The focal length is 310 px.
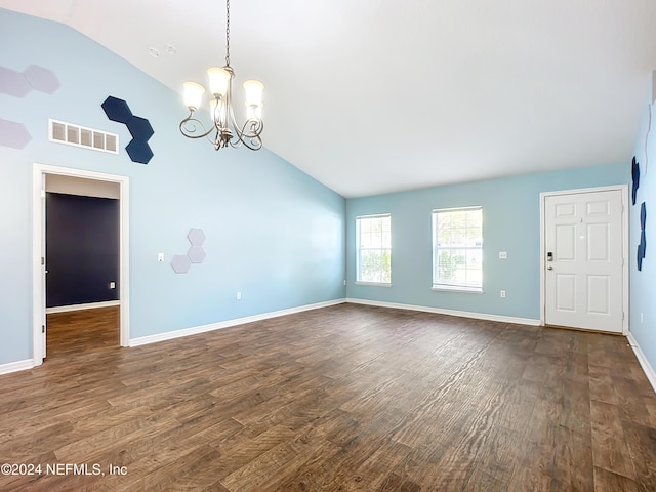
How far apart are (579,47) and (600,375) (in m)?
2.95

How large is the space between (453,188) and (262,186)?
3.43 m

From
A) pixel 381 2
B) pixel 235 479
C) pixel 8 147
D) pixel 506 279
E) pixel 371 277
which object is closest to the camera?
pixel 235 479

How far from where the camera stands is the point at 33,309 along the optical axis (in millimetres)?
3287

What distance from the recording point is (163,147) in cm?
425

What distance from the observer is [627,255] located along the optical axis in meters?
4.23

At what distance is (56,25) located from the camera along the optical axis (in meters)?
3.43

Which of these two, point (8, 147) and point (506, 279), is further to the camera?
point (506, 279)

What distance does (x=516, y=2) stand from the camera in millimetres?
2416

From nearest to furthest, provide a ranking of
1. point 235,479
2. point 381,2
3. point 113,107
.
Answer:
point 235,479
point 381,2
point 113,107

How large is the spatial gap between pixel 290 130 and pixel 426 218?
300 cm

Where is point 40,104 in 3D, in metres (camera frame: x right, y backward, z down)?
(-3.05, -3.33, -1.50)

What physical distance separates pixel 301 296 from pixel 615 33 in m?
5.30

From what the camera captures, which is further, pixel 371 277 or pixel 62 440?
pixel 371 277

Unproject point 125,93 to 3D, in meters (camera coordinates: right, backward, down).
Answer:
(-2.53, -3.92, -1.90)

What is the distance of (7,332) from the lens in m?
3.15

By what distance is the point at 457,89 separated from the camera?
134 inches

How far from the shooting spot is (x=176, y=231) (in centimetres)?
437

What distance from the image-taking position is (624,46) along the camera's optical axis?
2.60 meters

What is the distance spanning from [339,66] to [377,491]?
3.66 metres

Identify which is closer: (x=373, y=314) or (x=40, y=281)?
(x=40, y=281)

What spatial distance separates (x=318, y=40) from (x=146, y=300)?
3681mm

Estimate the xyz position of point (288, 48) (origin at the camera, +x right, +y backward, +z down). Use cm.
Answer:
(-42, -331, -208)
